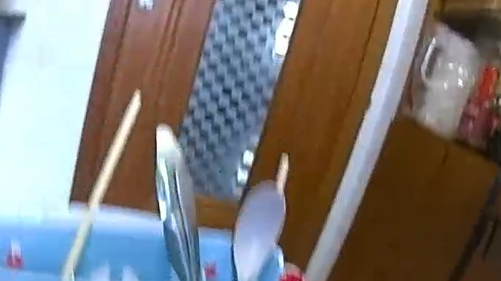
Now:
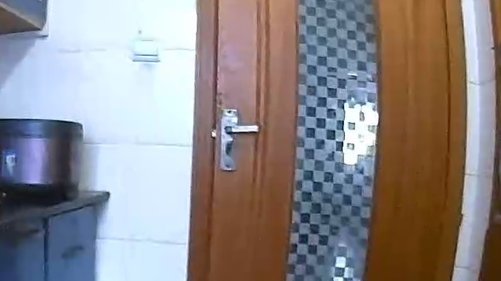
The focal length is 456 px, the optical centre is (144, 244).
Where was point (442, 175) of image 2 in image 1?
[357, 60]
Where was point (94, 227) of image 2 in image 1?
[5, 45]
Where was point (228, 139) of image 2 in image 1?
out of view
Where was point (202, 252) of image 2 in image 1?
[106, 82]
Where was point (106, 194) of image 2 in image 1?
[22, 16]
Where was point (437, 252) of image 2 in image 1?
[338, 130]
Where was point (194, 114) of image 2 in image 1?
out of view
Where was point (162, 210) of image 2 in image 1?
[74, 38]
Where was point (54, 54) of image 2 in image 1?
out of view
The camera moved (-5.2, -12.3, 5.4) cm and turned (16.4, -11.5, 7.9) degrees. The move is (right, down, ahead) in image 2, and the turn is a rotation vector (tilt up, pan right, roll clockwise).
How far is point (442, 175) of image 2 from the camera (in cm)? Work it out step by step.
Match in image 1: (357, 60)
Lens distortion: too large to triangulate
Estimated depth ≈ 117.8 cm
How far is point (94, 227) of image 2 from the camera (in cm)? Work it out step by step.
Match in image 1: (5, 45)
Lens distortion: too large to triangulate
Estimated depth ≈ 139.9 cm
